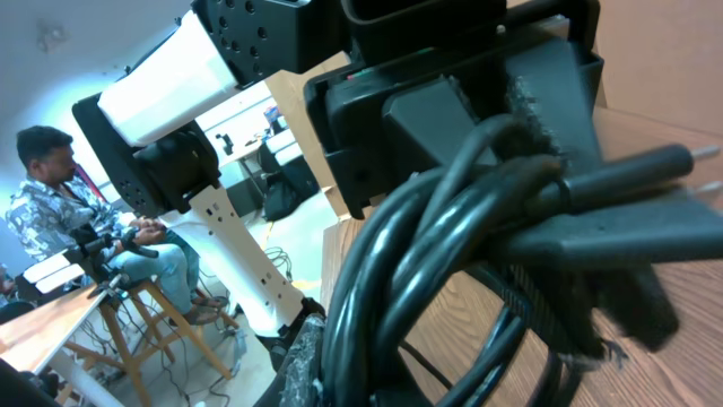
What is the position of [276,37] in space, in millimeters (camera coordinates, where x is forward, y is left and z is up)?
(197, 44, 88)

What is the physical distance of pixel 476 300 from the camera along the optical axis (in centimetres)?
57.9

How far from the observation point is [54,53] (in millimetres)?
2805

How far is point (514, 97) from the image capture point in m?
0.108

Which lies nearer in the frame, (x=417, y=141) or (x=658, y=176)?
(x=658, y=176)

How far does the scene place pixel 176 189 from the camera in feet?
1.234

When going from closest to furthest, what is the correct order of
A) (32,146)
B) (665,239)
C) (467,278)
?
(665,239), (467,278), (32,146)

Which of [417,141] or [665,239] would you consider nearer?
[665,239]

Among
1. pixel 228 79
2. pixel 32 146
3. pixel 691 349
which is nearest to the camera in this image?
pixel 228 79

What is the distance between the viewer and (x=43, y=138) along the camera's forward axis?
63.28 inches

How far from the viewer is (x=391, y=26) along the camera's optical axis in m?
0.114

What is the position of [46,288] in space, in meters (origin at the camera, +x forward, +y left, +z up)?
(1.464, 1.256, -0.352)

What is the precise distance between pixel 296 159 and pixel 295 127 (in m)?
2.528

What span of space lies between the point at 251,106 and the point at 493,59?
3641 millimetres

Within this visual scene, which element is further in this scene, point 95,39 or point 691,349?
point 95,39

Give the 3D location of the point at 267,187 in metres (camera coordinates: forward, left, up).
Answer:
(3.630, 0.901, 0.143)

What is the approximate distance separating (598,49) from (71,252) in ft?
6.022

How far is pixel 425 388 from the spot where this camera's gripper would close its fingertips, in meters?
0.455

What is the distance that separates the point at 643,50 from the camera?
0.750 meters

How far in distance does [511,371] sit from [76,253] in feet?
5.150

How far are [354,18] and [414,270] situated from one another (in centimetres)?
8.2

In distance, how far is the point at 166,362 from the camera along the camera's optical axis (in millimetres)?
2107

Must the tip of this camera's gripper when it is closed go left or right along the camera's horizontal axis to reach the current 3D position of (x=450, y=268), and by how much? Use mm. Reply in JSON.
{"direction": "right", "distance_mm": 18}

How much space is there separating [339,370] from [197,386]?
7.017 ft

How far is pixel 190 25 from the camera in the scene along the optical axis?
9.53 inches

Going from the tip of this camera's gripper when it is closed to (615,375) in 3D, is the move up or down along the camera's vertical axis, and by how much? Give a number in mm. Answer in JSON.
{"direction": "down", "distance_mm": 157}

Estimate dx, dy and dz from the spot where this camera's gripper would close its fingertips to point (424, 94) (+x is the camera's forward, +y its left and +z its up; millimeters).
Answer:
(11, -19, 66)
